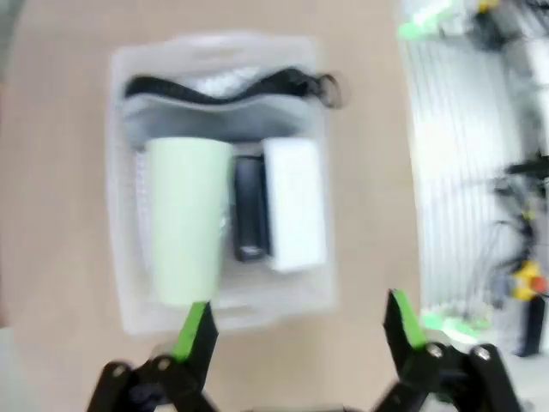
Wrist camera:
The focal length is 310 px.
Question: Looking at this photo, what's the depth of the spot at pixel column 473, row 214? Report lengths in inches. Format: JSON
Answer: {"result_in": 22.4}

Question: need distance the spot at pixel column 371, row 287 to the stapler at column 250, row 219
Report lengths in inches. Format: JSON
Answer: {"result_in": 7.9}

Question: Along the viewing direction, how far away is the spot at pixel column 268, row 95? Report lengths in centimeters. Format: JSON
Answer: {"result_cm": 26.9}

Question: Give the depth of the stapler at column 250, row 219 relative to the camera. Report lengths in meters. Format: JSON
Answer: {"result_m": 0.320}

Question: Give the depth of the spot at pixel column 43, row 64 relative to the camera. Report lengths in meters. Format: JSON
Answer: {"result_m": 0.311}

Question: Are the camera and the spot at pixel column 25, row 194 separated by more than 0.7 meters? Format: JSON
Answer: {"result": false}

